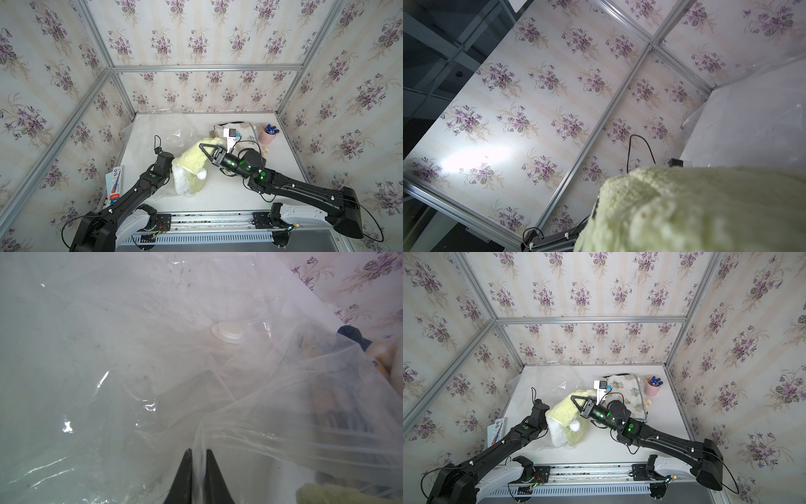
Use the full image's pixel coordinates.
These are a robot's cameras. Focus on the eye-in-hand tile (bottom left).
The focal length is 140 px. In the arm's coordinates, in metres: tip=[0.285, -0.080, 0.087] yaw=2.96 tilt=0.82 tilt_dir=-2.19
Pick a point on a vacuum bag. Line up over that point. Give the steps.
Vacuum bag: pixel (108, 360)
Where the gripper would land: (173, 440)
Error right in the image ≈ -0.072 m
Error up in the image ≈ 0.077 m
Image right, in the arm's axes = (cos(yaw), sin(yaw)) = (cos(2.96), sin(2.96)) = (-0.984, 0.181)
Image up, in the arm's axes = (-sin(yaw), cos(yaw)) = (-0.181, -0.984)
Move = error right · image right + error up · image up = -0.072 · (-0.984, 0.181) + 0.077 · (-0.181, -0.984) = (0.057, -0.089) m
Goal = tip + move = (0.285, -0.080) + (0.057, -0.089) = (0.342, -0.169) m
Distance to move = √(0.057² + (-0.089)²) = 0.106 m
Lined up already (within 0.02 m)? 0.106 ≥ 0.02, so no
